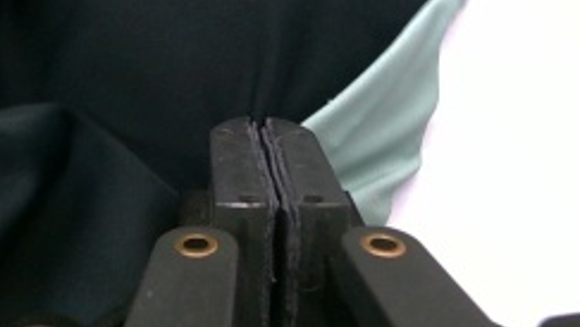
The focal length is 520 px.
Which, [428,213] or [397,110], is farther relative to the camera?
[397,110]

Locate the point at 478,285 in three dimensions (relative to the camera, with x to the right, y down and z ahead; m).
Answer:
(0.046, 0.030, 0.139)

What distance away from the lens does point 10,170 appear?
11.7 centimetres

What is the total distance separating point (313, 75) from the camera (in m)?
0.165

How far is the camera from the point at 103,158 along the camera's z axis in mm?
130

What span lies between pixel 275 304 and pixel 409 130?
0.088 metres

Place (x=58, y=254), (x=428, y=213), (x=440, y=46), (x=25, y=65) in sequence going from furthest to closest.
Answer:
(x=440, y=46)
(x=25, y=65)
(x=428, y=213)
(x=58, y=254)

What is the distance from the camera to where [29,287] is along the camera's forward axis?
0.349 feet

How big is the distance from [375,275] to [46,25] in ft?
0.462

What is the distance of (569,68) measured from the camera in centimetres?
17.7

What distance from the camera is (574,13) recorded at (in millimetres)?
189

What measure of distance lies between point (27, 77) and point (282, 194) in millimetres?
113

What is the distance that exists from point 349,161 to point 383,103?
25mm

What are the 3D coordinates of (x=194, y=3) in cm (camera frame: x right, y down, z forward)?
(-3.1, -5.1, 16.1)

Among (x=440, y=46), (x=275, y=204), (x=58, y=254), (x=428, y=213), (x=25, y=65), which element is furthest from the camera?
(x=440, y=46)

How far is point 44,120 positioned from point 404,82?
4.27 inches

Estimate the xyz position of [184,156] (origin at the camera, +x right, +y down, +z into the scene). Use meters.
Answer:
(-0.029, -0.002, 0.140)

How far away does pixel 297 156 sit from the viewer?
0.094 metres

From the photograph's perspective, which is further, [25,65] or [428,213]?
[25,65]

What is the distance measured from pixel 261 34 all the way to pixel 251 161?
0.262 feet

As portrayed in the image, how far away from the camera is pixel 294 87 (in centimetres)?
16.1

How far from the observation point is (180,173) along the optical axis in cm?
13.8

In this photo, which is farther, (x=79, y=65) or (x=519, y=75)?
(x=519, y=75)
